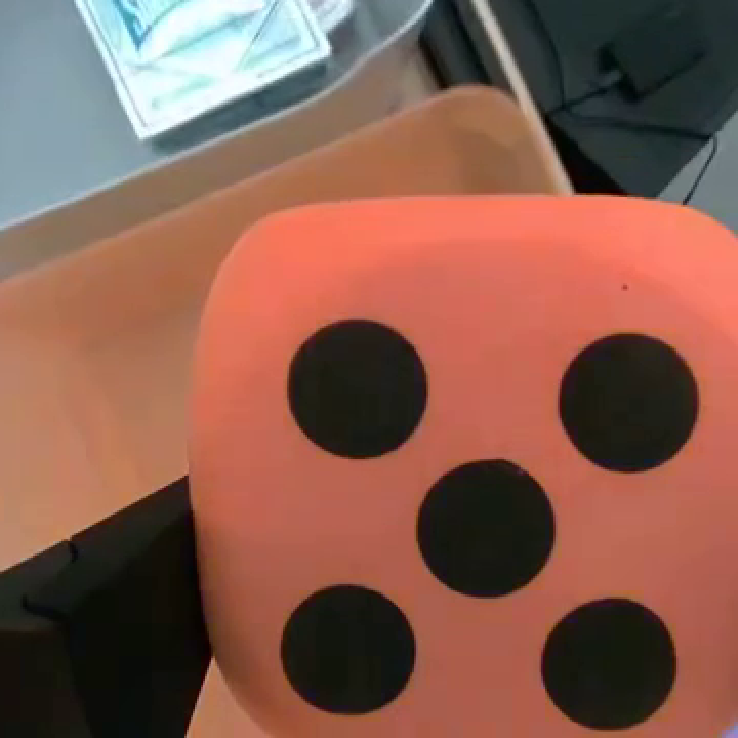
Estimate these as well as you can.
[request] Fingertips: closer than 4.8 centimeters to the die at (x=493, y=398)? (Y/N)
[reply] Y.
